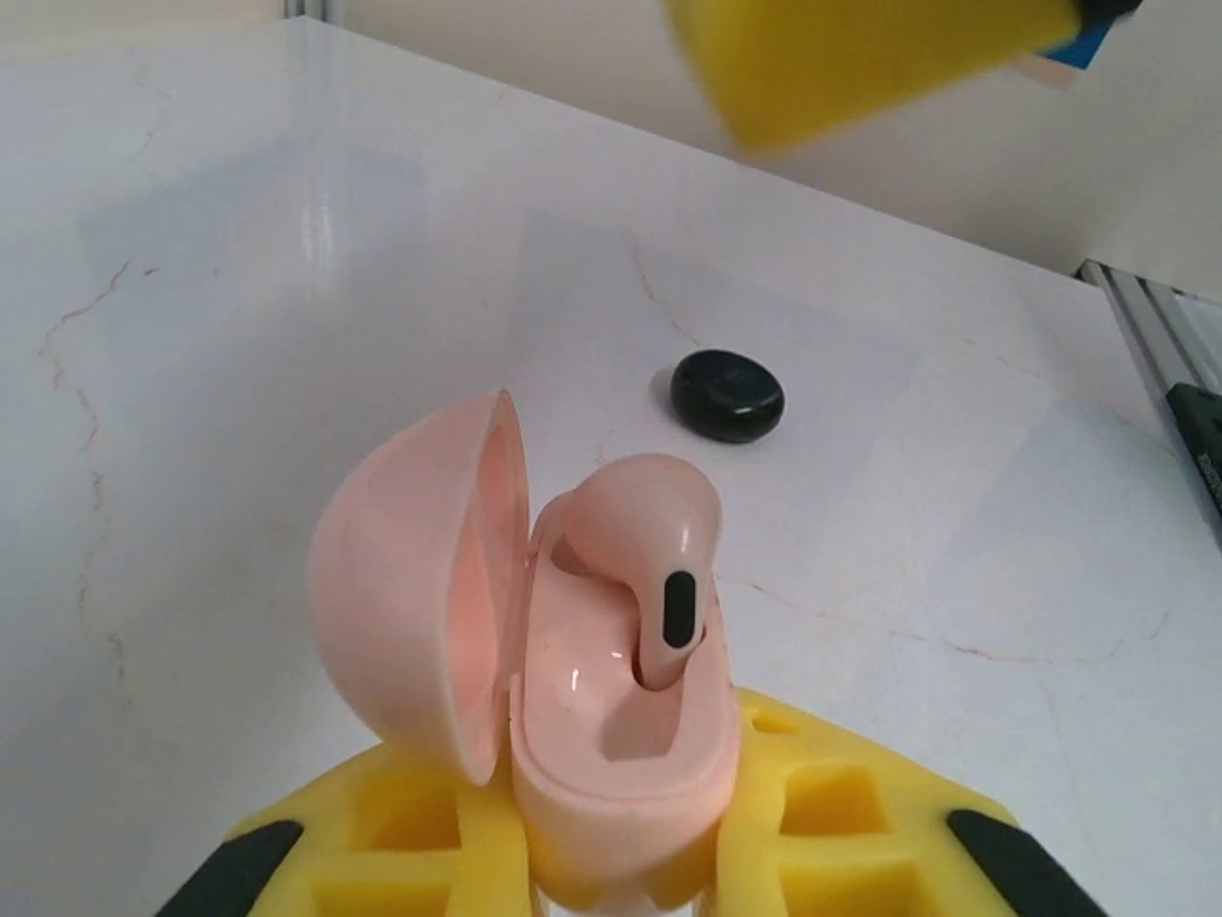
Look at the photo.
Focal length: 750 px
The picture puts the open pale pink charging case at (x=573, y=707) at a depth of 6.8 centimetres.
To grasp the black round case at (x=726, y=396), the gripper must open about 4.9 centimetres.
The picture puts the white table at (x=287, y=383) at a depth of 28.4 centimetres.
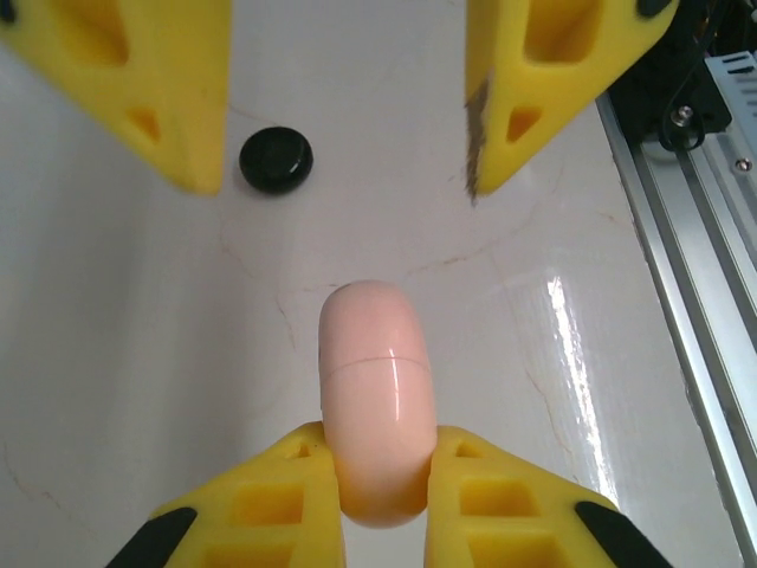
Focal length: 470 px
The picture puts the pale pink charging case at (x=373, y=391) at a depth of 7.4 centimetres.
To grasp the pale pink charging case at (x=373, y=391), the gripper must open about 1.9 centimetres.
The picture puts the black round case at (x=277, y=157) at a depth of 30.5 centimetres.
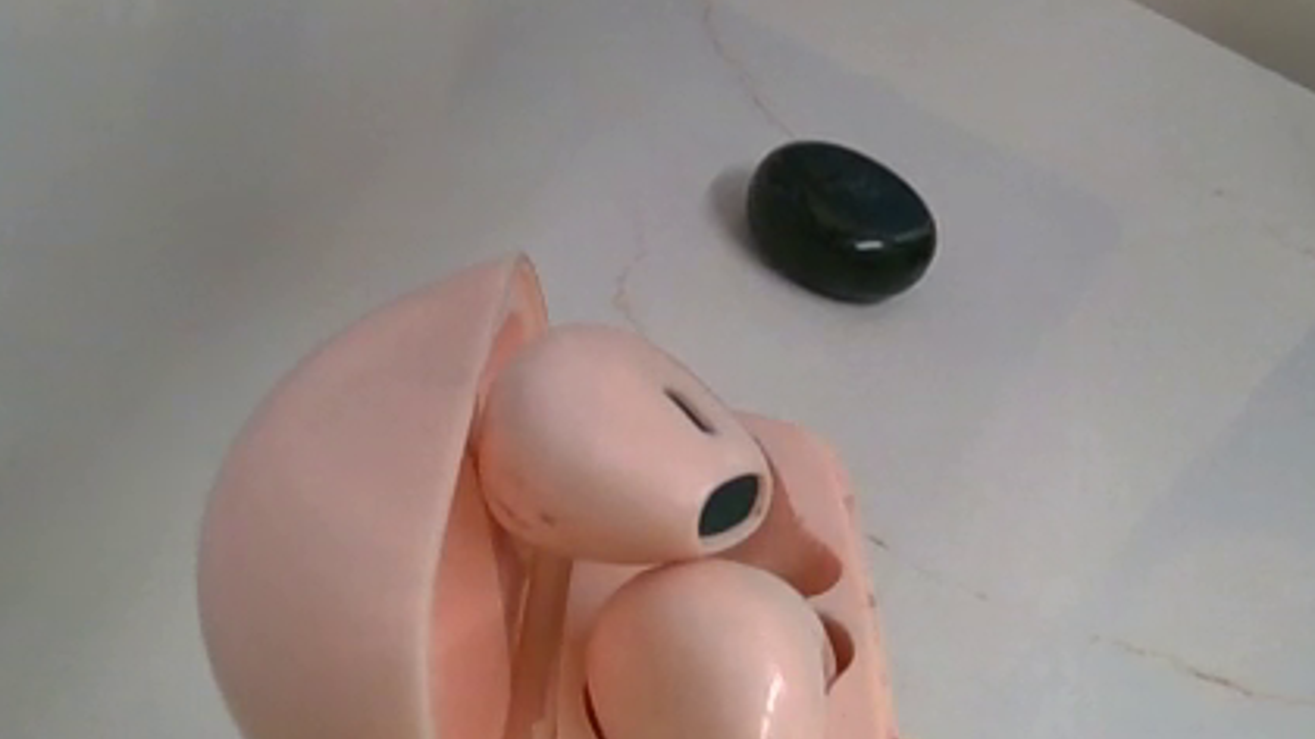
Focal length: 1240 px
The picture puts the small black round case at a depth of 29.2 centimetres.
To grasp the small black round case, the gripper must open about 4.9 centimetres.
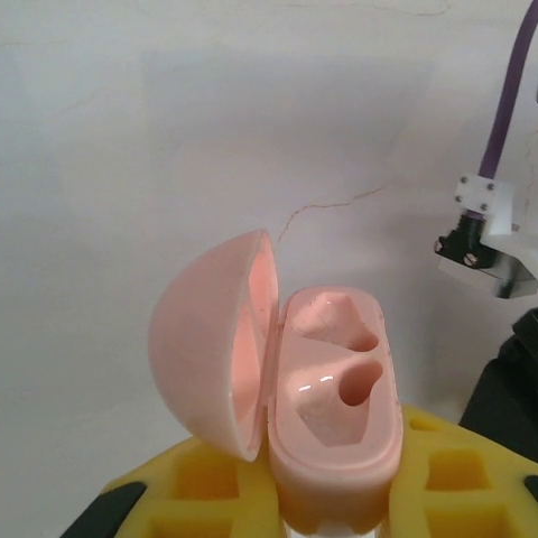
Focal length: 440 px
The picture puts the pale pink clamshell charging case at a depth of 7.3 centimetres.
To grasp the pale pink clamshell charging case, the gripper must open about 4.4 centimetres.
